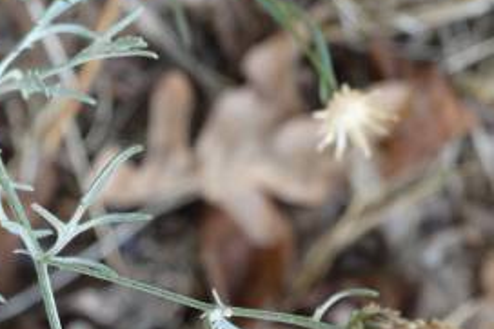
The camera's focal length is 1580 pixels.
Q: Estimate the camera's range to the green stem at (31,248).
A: Depth: 14.3 inches.
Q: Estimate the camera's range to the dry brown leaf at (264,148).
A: Depth: 23.0 inches.
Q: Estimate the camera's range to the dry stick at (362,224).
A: Depth: 22.7 inches.
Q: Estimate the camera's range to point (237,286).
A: Depth: 22.8 inches.
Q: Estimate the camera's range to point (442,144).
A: Depth: 22.6 inches.
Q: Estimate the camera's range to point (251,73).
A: Depth: 22.6 inches.
